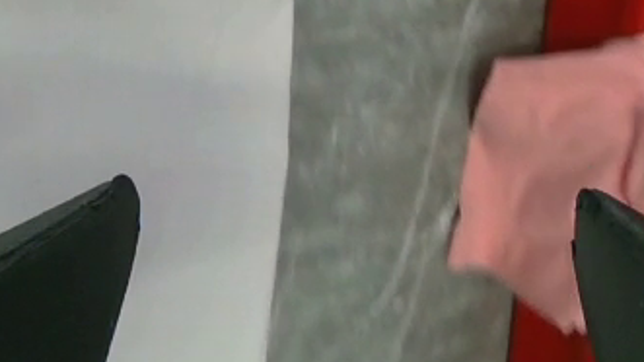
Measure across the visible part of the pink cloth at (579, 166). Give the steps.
Real span ≈ 15.3 cm
Edges: (552, 321), (600, 49)
Apparent span = sqrt((600 - 552)^2 + (321 - 49)^2) = 276 px
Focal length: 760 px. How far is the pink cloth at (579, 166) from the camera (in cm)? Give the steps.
Depth = focal length * real span / apparent span = 760 * 15.3 / 276 = 42.1 cm
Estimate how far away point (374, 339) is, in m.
0.420
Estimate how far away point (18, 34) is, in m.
0.264
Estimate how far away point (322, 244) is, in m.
0.382
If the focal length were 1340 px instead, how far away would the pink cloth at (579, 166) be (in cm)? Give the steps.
Depth = focal length * real span / apparent span = 1340 * 15.3 / 276 = 74.3 cm
